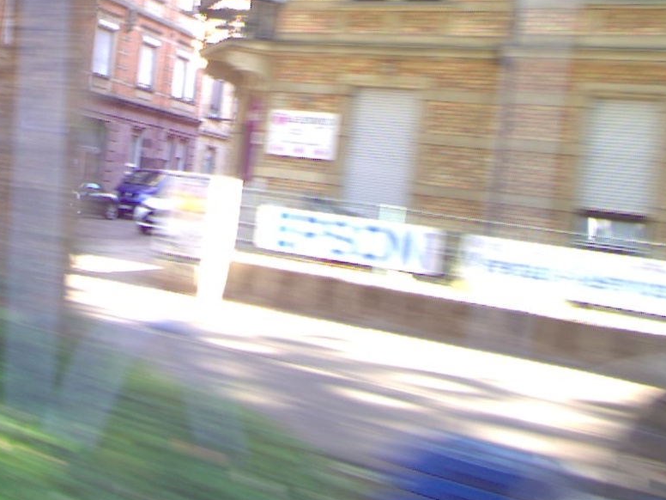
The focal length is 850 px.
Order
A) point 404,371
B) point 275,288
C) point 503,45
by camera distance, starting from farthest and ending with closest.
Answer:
point 503,45, point 275,288, point 404,371

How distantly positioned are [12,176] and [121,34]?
105ft

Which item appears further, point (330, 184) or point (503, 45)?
point (330, 184)

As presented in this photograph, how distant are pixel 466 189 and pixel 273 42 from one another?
4828 millimetres

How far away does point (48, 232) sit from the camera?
4298mm

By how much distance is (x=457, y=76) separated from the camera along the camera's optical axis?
1577cm

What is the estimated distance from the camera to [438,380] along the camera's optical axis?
7.50 meters

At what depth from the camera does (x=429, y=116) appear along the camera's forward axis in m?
15.9

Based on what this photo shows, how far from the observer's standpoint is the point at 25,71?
4260mm

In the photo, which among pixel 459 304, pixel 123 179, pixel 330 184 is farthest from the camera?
pixel 123 179

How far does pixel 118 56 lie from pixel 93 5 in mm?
31626

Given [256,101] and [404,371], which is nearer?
[404,371]

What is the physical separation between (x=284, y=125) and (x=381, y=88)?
199 centimetres

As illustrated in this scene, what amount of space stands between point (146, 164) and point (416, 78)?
23954 millimetres

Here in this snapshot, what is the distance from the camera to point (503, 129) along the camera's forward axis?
15394 millimetres

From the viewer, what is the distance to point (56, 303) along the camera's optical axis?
14.3 ft

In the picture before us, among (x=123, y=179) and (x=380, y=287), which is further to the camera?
(x=123, y=179)

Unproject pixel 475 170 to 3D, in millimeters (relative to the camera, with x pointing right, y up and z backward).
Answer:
(2435, 1370, -15695)

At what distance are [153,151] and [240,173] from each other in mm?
20540

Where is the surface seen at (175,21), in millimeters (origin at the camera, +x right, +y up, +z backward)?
(-7200, 10190, -38282)

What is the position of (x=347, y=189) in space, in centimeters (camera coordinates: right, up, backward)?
(24, 112, -1662)

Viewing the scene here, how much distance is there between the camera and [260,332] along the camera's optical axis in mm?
8546

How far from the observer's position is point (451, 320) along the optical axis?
31.1 ft
